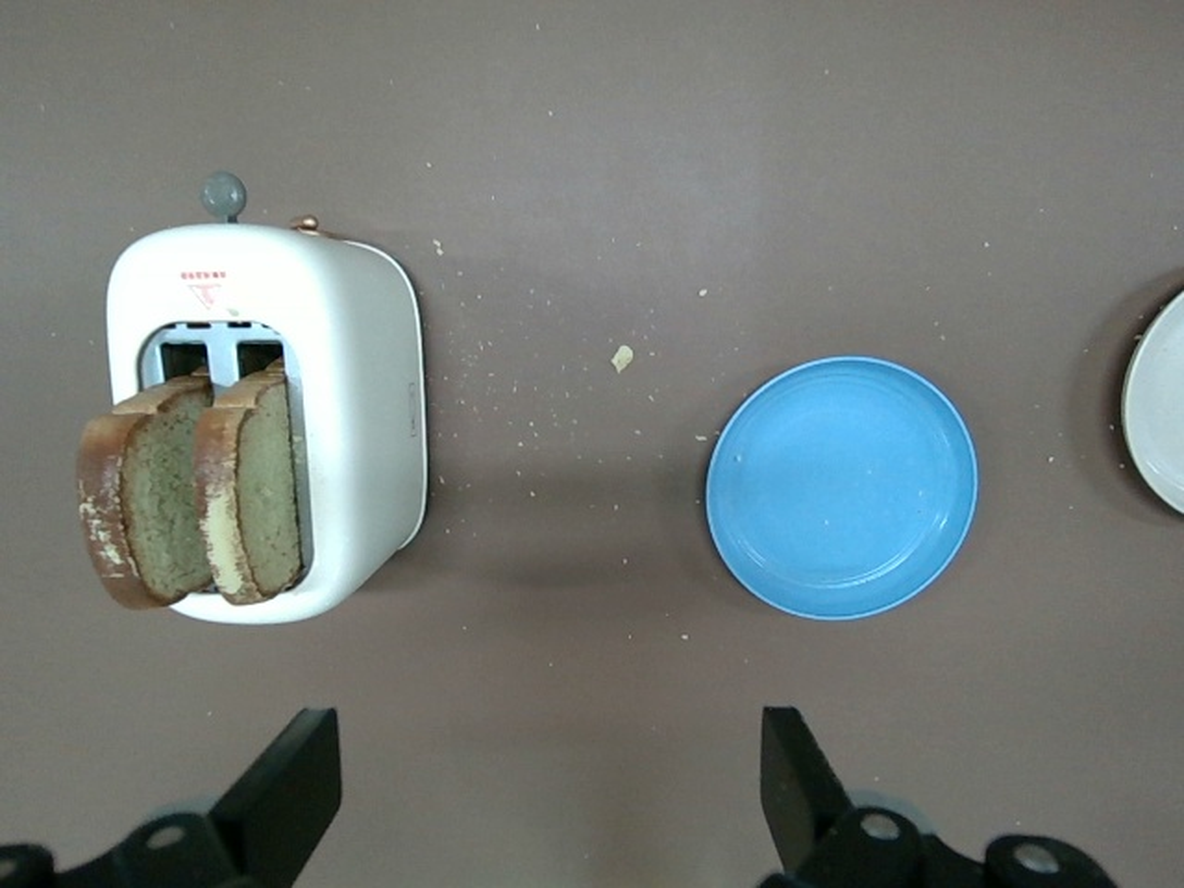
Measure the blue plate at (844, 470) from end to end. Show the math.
Actual size: about 19.5 cm
Endpoints: (707, 488), (975, 488)
Apparent size = 975 - 707 = 268 px
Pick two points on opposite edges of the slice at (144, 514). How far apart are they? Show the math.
Actual size: about 10.4 cm
Endpoints: (144, 391), (144, 607)
Apparent size = 607 - 391 = 216 px
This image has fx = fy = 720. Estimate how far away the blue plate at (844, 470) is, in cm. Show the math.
Depth = focal length * actual size / apparent size = 720 * 19.5 / 268 = 52.4 cm
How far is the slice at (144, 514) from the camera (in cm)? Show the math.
Depth = focal length * actual size / apparent size = 720 * 10.4 / 216 = 34.7 cm
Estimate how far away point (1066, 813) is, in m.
0.593
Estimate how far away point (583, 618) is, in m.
0.569
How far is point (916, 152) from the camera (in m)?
0.499
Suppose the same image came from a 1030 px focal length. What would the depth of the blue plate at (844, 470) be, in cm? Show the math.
Depth = focal length * actual size / apparent size = 1030 * 19.5 / 268 = 74.9 cm
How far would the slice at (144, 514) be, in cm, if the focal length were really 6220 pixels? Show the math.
Depth = focal length * actual size / apparent size = 6220 * 10.4 / 216 = 299.5 cm
